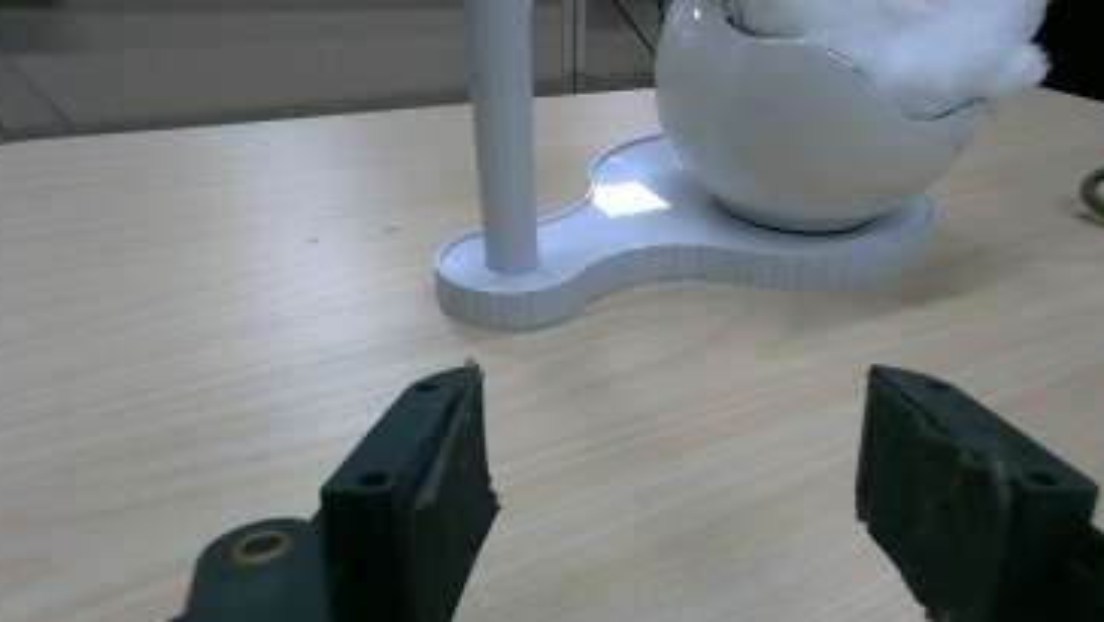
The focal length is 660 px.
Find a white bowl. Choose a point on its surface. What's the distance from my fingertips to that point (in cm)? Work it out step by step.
Where the fingertips would meet: pixel (681, 401), depth ≈ 11.2 cm
White bowl: pixel (808, 153), depth ≈ 23.4 cm
Forward = object depth − fingertip depth = 23.4 − 11.2 = 12.2 cm
Right of the fingertips ≈ 5.7 cm
Down from the fingertips ≈ -8.1 cm
Distance = √(forward² + right² + down²) = √(12.2² + 5.7² + (-8.1)²) = 15.7 cm
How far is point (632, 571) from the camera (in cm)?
14.9
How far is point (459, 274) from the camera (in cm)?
23.6
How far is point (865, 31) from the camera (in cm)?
22.9
